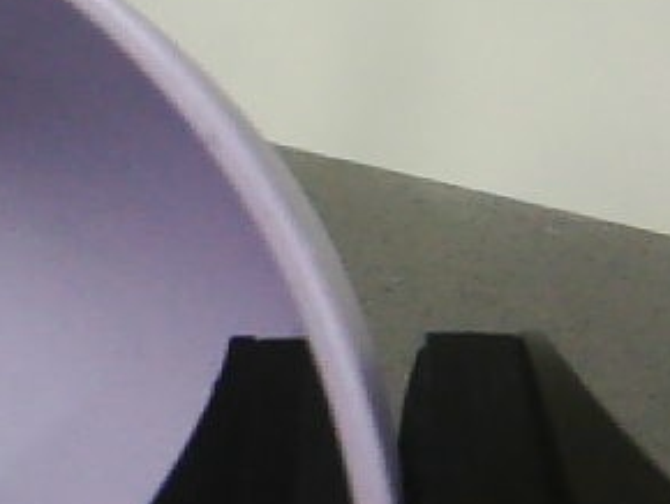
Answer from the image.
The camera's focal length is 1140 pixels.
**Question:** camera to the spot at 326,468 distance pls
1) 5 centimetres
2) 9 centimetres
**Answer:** 2)

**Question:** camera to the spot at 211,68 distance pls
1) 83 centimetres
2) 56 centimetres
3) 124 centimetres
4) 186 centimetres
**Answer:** 1)

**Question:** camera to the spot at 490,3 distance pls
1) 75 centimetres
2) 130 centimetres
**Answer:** 1)

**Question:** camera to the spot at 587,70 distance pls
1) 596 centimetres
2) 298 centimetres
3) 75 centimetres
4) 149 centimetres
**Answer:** 3)

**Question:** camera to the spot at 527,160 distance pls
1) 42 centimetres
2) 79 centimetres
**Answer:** 2)

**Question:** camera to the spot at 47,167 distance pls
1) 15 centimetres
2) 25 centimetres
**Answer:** 1)

